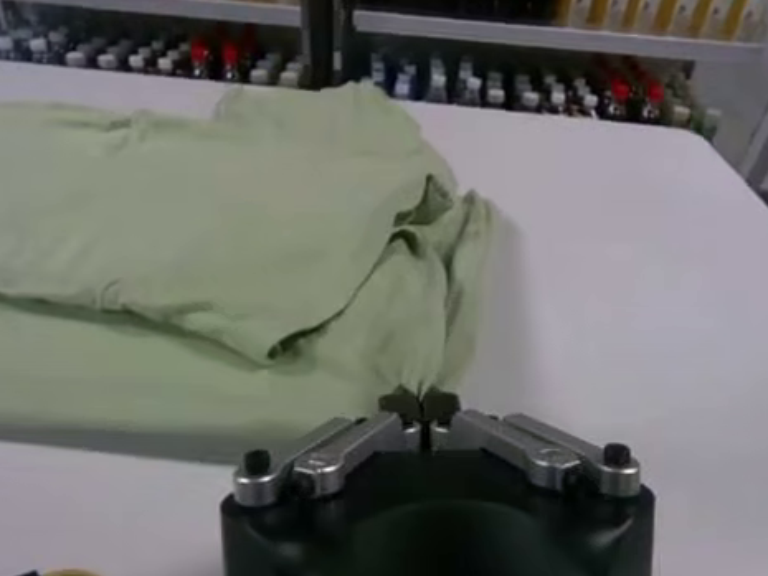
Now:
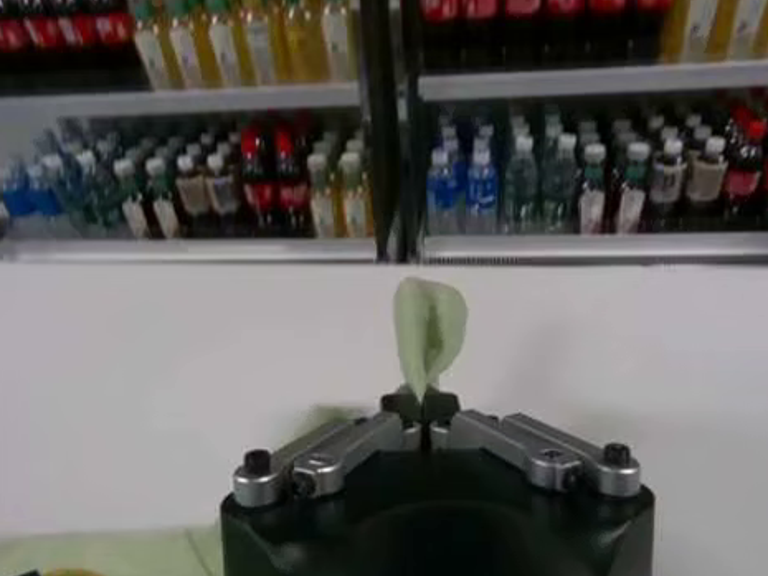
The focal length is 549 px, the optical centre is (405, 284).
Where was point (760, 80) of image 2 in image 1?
[630, 50]
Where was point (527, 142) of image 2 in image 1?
[441, 79]
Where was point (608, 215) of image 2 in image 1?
hidden
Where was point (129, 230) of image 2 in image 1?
hidden
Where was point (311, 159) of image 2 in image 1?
[254, 72]
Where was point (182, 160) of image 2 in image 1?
[133, 59]
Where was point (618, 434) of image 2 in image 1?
[422, 160]
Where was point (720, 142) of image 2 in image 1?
[594, 99]
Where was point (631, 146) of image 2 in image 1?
[526, 93]
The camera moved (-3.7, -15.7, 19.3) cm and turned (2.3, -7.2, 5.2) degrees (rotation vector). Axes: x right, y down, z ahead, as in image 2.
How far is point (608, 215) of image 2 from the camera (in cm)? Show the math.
Same point in image 1: hidden, so can't triangulate
Depth by eye ≈ 112.0 cm
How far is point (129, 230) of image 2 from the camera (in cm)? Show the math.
Same point in image 1: hidden, so can't triangulate
Depth by eye ≈ 125.6 cm
